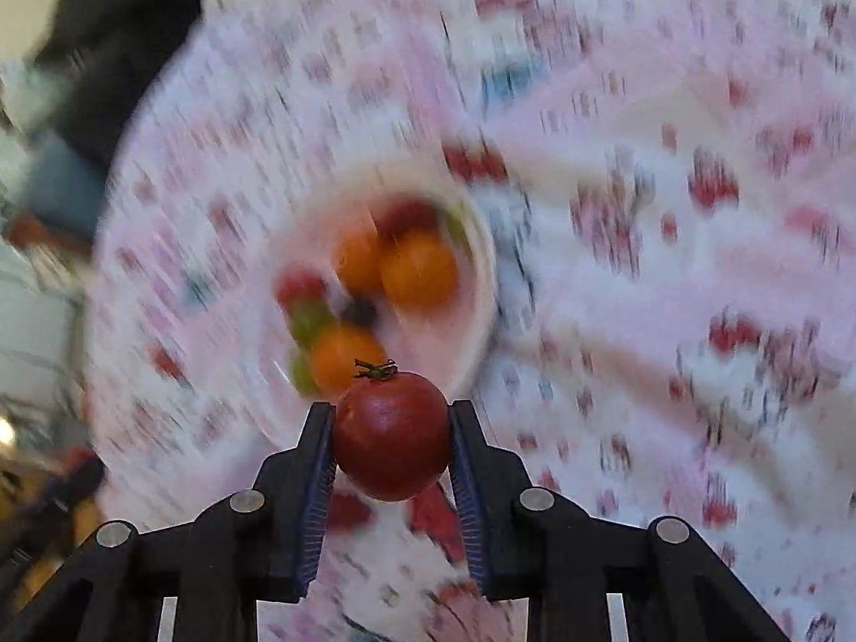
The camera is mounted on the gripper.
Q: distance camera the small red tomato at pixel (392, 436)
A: 10.7 centimeters
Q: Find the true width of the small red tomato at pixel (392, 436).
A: 3.3 centimeters
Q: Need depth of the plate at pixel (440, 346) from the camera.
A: 25.2 centimeters
